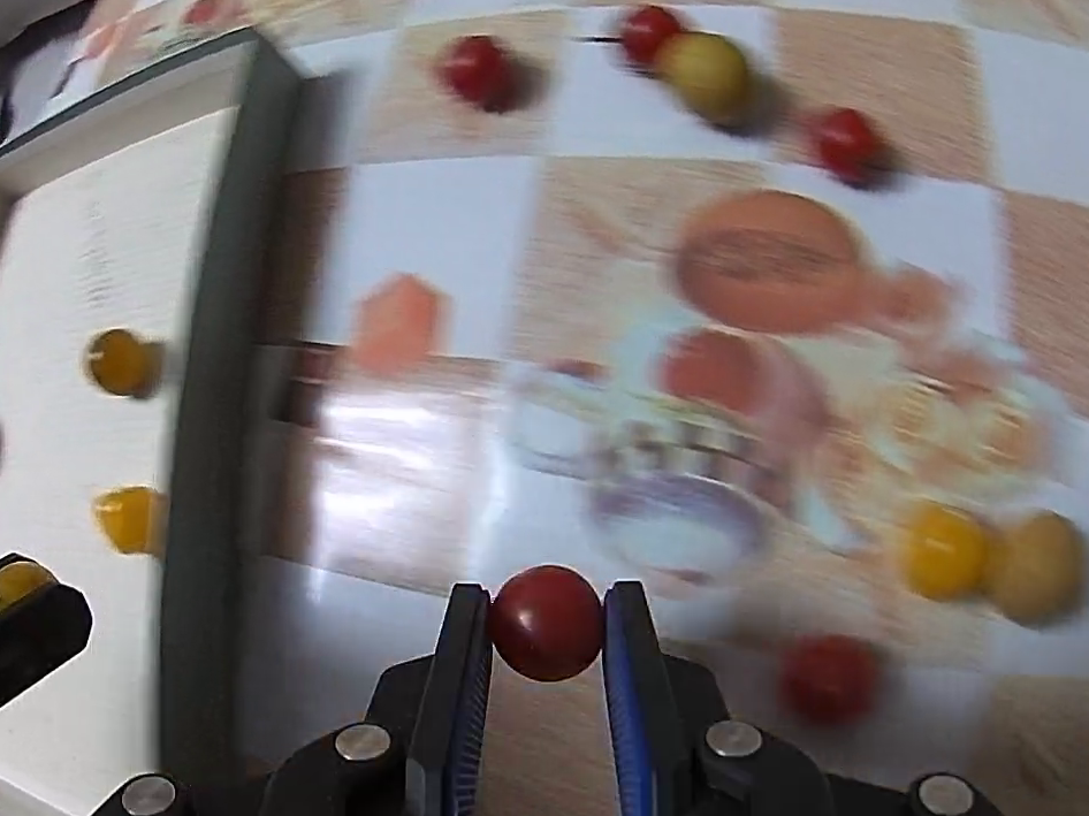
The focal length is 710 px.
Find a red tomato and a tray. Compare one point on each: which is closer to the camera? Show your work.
Red tomato: pixel (547, 623), depth ≈ 11.1 cm
Tray: pixel (39, 287), depth ≈ 25.1 cm
Compare the depths: 11.1 < 25.1
Closer to the camera: red tomato
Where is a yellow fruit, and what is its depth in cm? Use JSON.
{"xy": [944, 549], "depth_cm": 12.9}
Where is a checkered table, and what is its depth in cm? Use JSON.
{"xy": [846, 360], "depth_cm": 16.0}
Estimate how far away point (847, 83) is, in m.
0.175
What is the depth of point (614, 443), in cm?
17.2
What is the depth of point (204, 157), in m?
0.237
